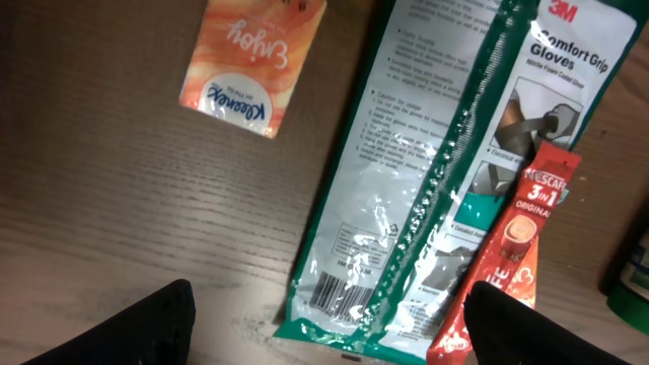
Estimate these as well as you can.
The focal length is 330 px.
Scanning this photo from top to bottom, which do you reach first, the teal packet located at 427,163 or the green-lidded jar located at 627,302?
The teal packet.

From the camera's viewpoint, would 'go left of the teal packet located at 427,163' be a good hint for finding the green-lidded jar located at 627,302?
No.

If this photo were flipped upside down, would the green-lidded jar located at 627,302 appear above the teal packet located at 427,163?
Yes.

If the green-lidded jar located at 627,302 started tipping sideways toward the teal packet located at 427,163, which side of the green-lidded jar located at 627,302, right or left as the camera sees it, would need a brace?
Left.

